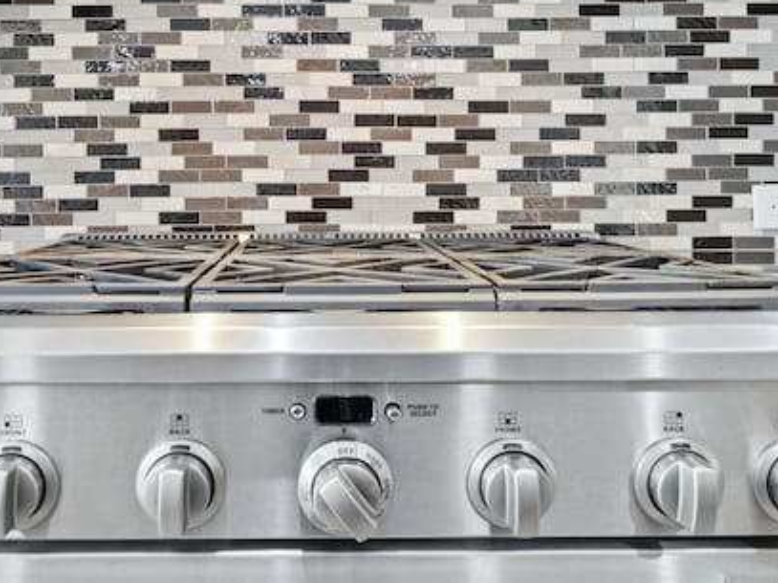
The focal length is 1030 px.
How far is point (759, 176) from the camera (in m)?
1.507
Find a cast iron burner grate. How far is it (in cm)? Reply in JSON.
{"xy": [610, 278], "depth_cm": 105.8}
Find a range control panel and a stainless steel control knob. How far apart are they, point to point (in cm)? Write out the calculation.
Range control panel: at (346, 457), depth ≈ 89.3 cm
Stainless steel control knob: at (345, 488), depth ≈ 86.1 cm
Offset in the image plane ≈ 1.7 cm
Depth offset = 89.3 − 86.1 = 3.2 cm
Total distance = √(offset in the image plane² + depth offset²) = √(1.7² + 3.2²) = 3.6 cm
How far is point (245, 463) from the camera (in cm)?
90.7
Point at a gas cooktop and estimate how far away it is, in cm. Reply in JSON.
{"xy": [331, 280], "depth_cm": 105.0}
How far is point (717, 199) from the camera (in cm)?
150.7
